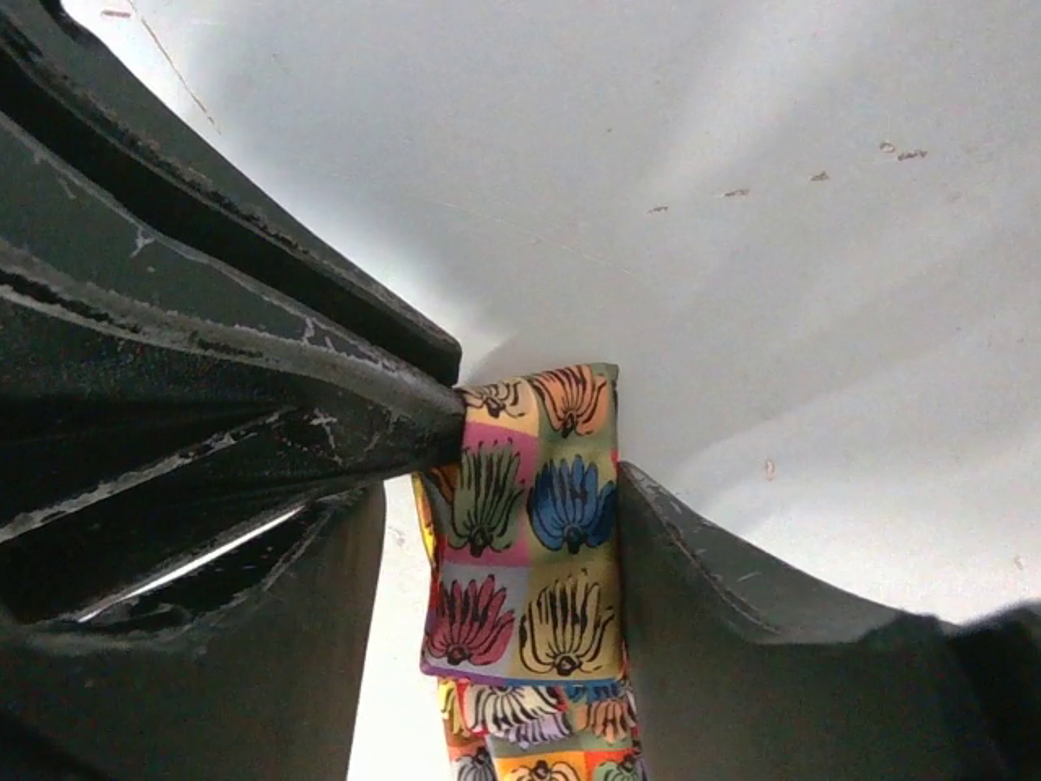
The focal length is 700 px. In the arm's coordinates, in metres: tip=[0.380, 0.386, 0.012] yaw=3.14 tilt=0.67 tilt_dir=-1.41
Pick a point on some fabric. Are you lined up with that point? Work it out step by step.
Fabric: at (524, 654)
Spot straight below the gripper: (490, 475)
Gap right in the image ≈ 0.010 m
Gap up in the image ≈ -0.022 m
Image right, in the arm's axes = (cos(yaw), sin(yaw)) = (cos(3.14), sin(3.14)) = (-1.000, 0.002)
Image up, in the arm's axes = (-sin(yaw), cos(yaw)) = (-0.002, -1.000)
Move = gap right × image right + gap up × image up = 0.010 × (-1.000, 0.002) + (-0.022) × (-0.002, -1.000) = (-0.010, 0.022) m
Target = tip + move = (0.380, 0.386) + (-0.010, 0.022) = (0.370, 0.408) m
Distance to move = √((-0.010)² + 0.022²) = 0.024 m
Lined up (within 0.02 m)? 0.024 ≥ 0.02, so no
